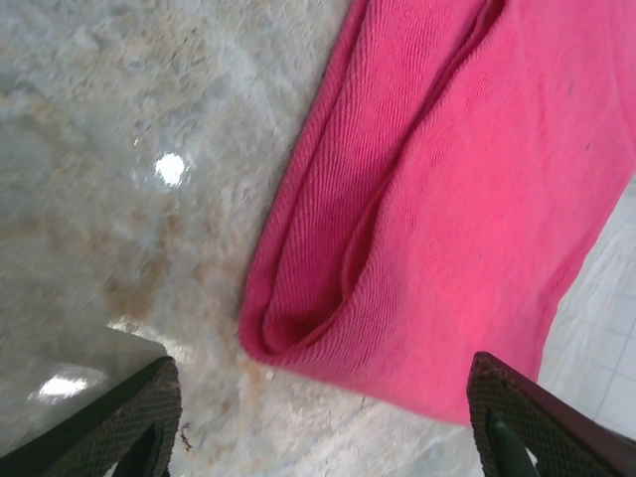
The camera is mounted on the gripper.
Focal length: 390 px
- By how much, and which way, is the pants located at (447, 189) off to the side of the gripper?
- right 4.7 cm
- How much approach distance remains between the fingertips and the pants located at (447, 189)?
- 6.9 cm
